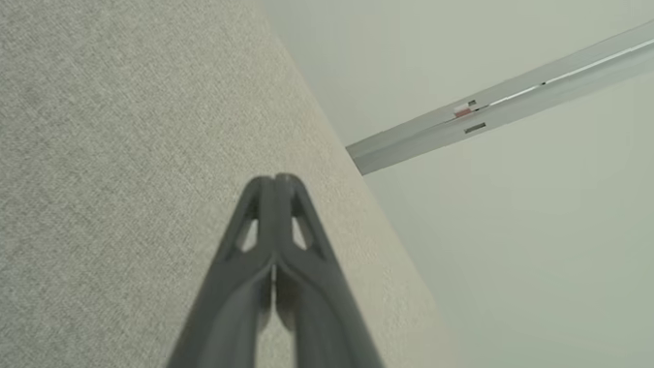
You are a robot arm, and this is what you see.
Of pixel column 644, row 206 and pixel column 275, row 59, the one sitting further away is pixel column 644, row 206.
The photo places pixel column 402, row 33 at a depth of 75 centimetres.
When pixel column 10, row 303 and pixel column 274, row 12 are compared by camera distance, the farther is pixel column 274, row 12.
Pixel column 74, row 297 appears at a camera distance of 17 centimetres.
The z-distance from the camera to pixel column 130, row 320 is 19 centimetres.
Pixel column 130, row 320 and pixel column 275, row 59 are 27 centimetres apart.
